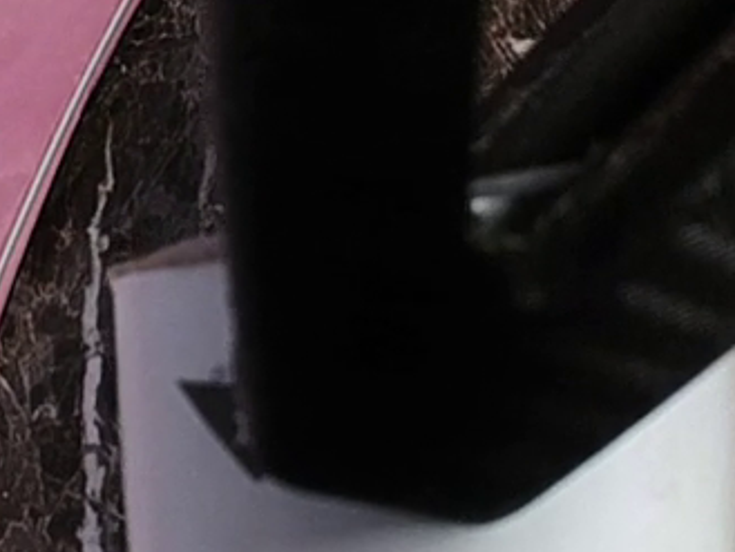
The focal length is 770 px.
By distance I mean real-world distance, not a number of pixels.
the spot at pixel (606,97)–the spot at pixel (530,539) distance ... 2.9 cm
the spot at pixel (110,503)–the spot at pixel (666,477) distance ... 16.8 cm
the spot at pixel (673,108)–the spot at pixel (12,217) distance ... 20.7 cm
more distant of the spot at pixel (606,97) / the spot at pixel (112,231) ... the spot at pixel (112,231)
